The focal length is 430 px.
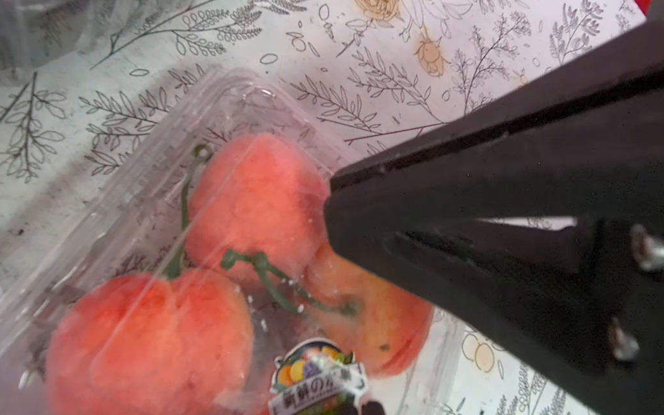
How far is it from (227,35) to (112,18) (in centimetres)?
4.0

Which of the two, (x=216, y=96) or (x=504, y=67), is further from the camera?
(x=504, y=67)

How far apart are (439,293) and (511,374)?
11.2 centimetres

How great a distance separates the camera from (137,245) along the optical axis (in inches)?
5.06

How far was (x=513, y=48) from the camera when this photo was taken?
0.808 ft

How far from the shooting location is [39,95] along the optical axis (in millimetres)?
128

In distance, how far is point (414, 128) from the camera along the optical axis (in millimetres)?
191

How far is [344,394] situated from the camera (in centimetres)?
9.7

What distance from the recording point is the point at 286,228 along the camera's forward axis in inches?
4.34

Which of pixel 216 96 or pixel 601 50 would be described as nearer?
pixel 601 50

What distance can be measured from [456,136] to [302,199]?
0.153 feet

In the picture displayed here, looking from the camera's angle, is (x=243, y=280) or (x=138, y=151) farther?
(x=138, y=151)

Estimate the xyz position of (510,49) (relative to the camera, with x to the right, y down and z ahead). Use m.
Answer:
(0.107, -0.088, 0.245)

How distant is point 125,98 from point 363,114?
0.088 m

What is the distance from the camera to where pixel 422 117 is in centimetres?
19.6

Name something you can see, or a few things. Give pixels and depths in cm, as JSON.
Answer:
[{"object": "small fruit box", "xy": [190, 307], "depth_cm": 10.0}, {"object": "colourful sticker", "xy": [317, 391], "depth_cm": 9.7}]

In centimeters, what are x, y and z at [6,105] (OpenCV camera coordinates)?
(-8.8, -2.7, 12.4)

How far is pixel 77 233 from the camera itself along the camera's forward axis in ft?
0.405
